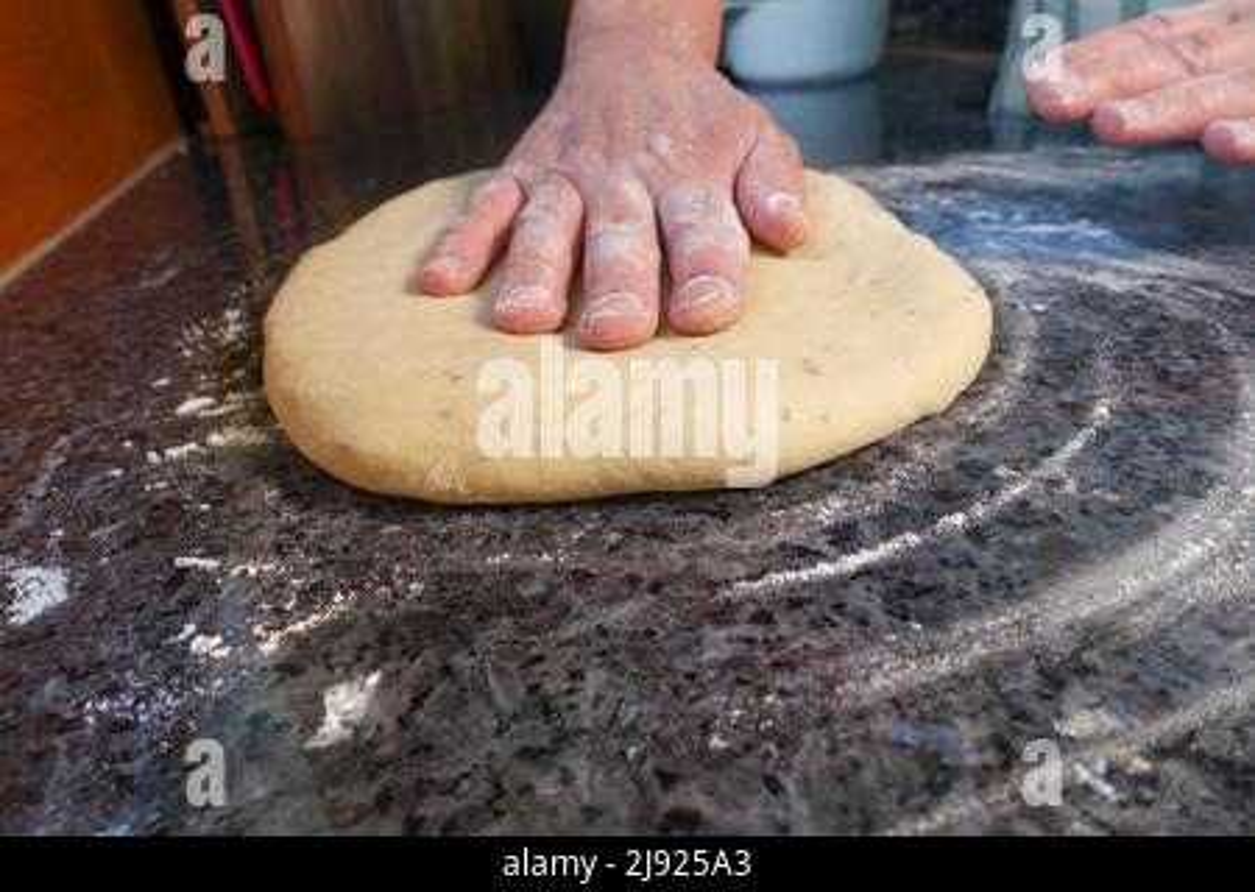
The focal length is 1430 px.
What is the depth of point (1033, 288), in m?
0.600
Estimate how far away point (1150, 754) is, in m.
0.382
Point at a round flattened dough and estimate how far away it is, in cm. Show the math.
Position in the image: (433, 355)
Endpoints: (266, 377), (985, 333)
Apparent span = sqrt((985 - 266)^2 + (377 - 333)^2) = 720 px
True span ≈ 26.0 cm
Distance from the camera = focal length * true span / apparent span = 1430 * 26.0 / 720 = 51.6 cm
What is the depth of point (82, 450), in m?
0.549
